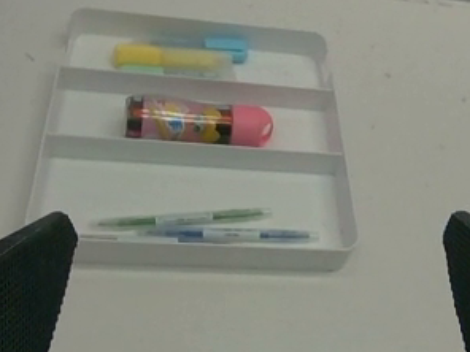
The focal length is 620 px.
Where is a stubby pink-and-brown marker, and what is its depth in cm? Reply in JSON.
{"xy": [197, 121], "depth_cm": 54.4}
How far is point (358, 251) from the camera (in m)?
0.545
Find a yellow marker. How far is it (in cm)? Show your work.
Position in the image: (157, 56)
Edge pixels: (113, 54), (232, 63)
Size in the image = √((232 - 113)² + (63 - 54)²) = 119 px
Physical size ≈ 11.8 cm
Distance from the camera = focal length × physical size / size in the image = 620 × 11.8 / 119 = 61.5 cm
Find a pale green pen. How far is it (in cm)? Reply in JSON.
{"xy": [184, 219], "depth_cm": 52.6}
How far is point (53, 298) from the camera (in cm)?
12.7
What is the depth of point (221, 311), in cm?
48.5
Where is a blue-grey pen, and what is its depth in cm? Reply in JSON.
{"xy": [237, 233], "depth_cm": 52.7}
